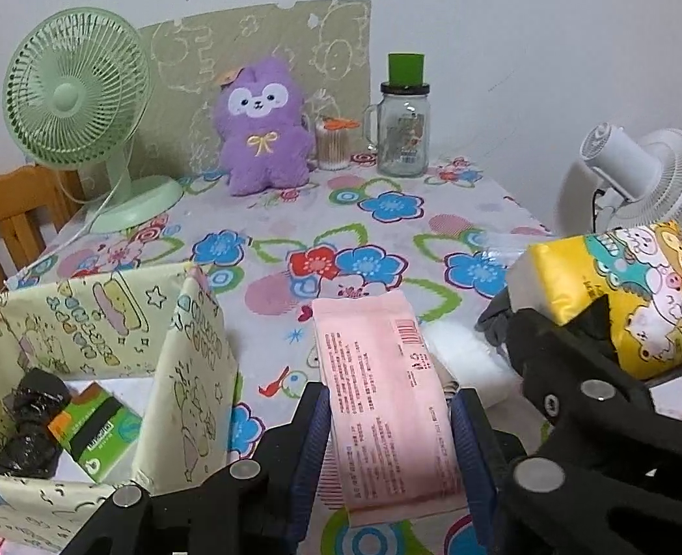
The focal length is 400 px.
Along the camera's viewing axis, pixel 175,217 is 52.9 cm out.
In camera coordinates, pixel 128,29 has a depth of 36.5 cm.
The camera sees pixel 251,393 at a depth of 27.1 cm.
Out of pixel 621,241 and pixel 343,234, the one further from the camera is pixel 343,234.
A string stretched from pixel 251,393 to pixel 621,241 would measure 24.5 cm.
